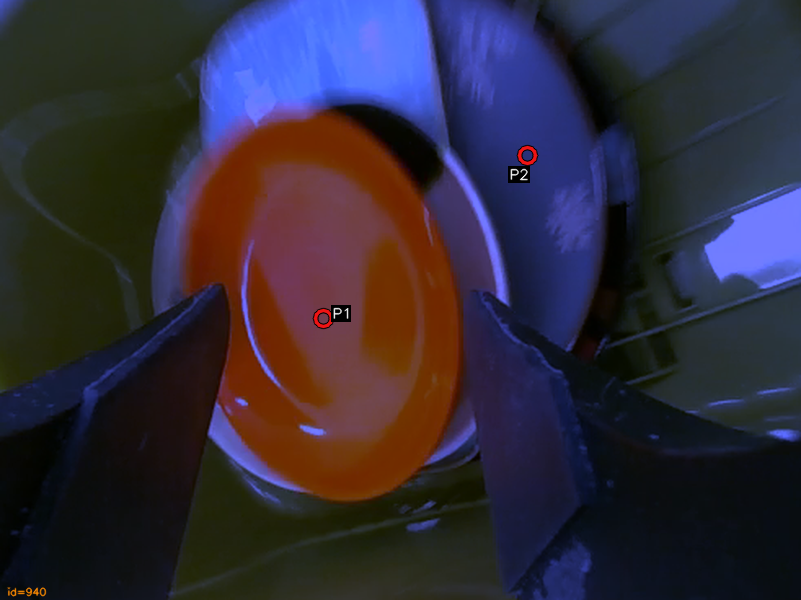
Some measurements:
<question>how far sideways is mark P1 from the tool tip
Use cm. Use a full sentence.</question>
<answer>Relative to the jaws, the side-to-side position of mark P1 is 1.4 cm left.</answer>
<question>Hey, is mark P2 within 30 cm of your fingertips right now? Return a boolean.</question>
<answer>true</answer>
